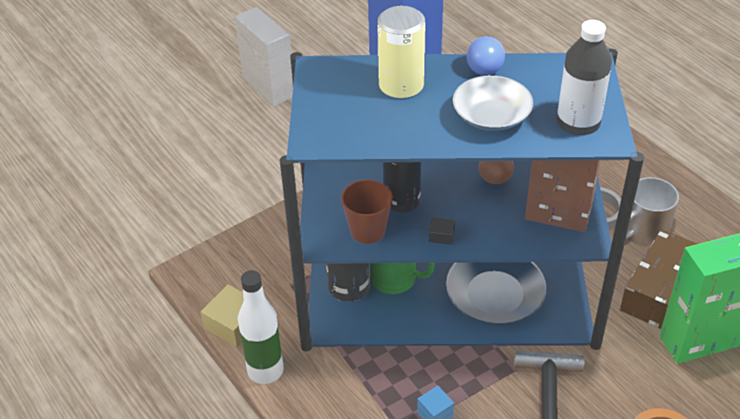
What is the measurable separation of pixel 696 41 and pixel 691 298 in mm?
2481

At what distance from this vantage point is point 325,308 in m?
1.800

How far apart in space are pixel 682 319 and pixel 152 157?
87.74 inches

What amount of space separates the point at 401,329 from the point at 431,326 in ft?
0.167

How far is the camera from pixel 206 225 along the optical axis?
3261 millimetres

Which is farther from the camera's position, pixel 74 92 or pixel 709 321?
pixel 74 92

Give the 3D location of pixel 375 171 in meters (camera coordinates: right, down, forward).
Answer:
(0.009, -0.063, 1.729)

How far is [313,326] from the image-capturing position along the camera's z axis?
1.774 meters

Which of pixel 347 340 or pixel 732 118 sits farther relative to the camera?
pixel 732 118

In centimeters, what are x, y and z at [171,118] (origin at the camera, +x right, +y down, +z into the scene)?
(-68.9, -31.6, 362.2)

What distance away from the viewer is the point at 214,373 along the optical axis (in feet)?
9.418

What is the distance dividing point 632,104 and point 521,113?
7.419 ft

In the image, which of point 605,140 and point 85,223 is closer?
point 605,140

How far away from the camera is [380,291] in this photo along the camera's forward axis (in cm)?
182.3

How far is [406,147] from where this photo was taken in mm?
1456

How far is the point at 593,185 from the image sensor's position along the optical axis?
1.549m

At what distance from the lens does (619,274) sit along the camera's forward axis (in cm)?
184.7
